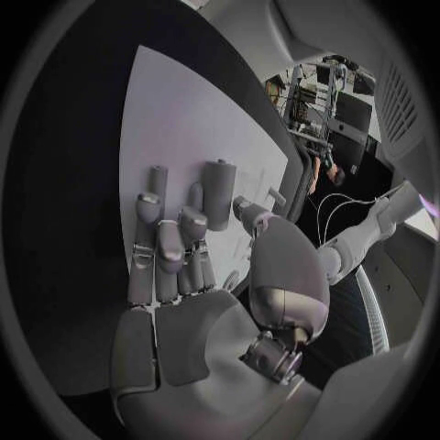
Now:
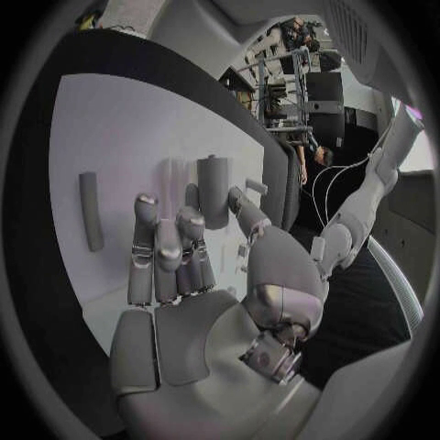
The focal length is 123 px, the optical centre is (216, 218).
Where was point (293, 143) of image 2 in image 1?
[311, 152]
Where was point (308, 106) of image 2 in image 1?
[333, 124]
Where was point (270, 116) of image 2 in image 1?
[295, 118]
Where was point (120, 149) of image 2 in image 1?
[191, 149]
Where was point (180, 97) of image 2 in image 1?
[242, 111]
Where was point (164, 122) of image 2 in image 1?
[227, 132]
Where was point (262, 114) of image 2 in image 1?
[287, 114]
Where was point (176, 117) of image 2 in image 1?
[236, 129]
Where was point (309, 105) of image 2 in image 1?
[334, 123]
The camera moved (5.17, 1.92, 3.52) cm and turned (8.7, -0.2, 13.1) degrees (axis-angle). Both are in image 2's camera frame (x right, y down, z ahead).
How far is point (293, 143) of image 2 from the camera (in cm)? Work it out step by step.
In image 1: (311, 152)
Lens distortion: too large to triangulate
Estimated depth ≈ 110.4 cm
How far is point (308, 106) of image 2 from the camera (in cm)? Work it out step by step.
In image 1: (333, 124)
Lens distortion: too large to triangulate
Estimated depth ≈ 70.6 cm
